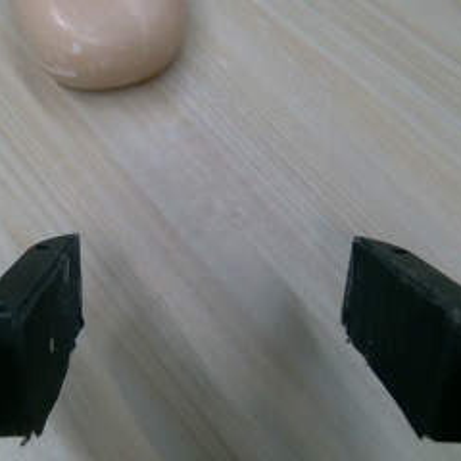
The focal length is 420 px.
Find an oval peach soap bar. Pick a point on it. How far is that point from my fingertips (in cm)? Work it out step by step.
Where the fingertips would meet: at (205, 254), depth ≈ 11.2 cm
Oval peach soap bar: at (102, 43), depth ≈ 12.3 cm
Ahead = object depth - fingertip depth = 12.3 - 11.2 = 1.1 cm
Right of the fingertips ≈ -2.9 cm
Down from the fingertips ≈ -6.2 cm
Distance = √(ahead² + right² + down²) = √(1.1² + (-2.9)² + (-6.2)²) = 6.9 cm
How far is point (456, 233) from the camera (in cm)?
13.0
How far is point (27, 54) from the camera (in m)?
0.148
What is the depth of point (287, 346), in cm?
11.9
